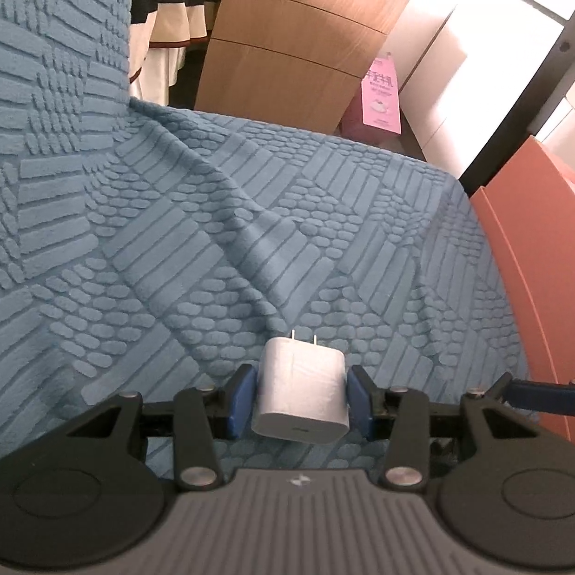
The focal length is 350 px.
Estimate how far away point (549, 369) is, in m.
0.23
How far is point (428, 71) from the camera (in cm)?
104.7
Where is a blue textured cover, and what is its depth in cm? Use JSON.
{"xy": [110, 246], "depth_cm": 19.4}
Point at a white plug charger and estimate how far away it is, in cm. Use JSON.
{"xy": [301, 393], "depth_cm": 13.8}
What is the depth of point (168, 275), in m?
0.20
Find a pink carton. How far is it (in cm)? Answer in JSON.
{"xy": [371, 120], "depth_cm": 101.4}
